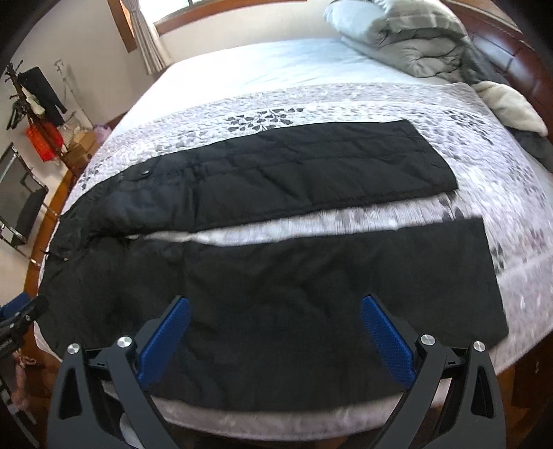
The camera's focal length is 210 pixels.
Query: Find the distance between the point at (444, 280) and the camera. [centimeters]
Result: 19.7 centimeters
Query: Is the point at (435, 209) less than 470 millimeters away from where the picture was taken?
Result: yep
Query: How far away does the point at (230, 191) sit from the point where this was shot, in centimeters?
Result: 30.6 centimeters
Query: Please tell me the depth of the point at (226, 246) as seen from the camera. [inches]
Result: 10.4 inches
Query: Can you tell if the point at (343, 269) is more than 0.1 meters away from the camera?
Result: yep
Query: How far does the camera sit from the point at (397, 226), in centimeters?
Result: 25.5 centimeters
